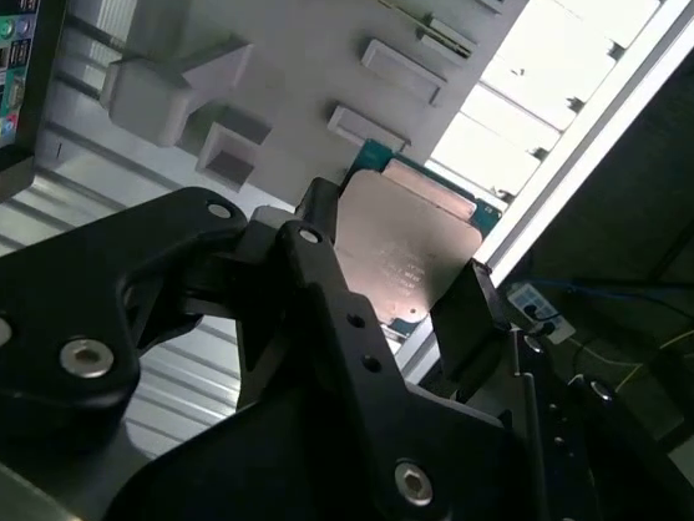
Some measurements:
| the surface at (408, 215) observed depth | 13.8 centimetres |
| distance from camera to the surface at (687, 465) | 157.3 centimetres |
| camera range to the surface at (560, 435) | 8.5 centimetres |
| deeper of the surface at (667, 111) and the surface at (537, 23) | the surface at (667, 111) |
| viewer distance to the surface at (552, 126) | 34.5 centimetres |
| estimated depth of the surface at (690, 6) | 30.1 centimetres |
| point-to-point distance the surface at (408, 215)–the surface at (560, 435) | 7.2 centimetres |
